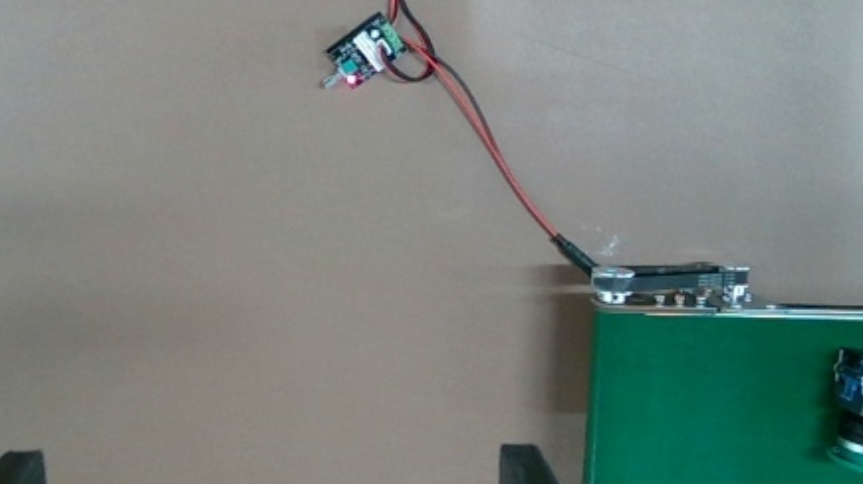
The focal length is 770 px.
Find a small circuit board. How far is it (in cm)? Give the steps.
Location: (362, 56)
Endpoints: (323, 82), (394, 30)
Span in pixels = √((394 − 323)² + (82 − 30)²) = 88 px
Real span ≈ 6.4 cm
Depth = focal length × real span ÷ span in pixels = 770 × 6.4 ÷ 88 = 56.0 cm
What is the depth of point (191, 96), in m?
0.57
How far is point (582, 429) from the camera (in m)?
0.60
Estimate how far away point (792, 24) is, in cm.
57.3
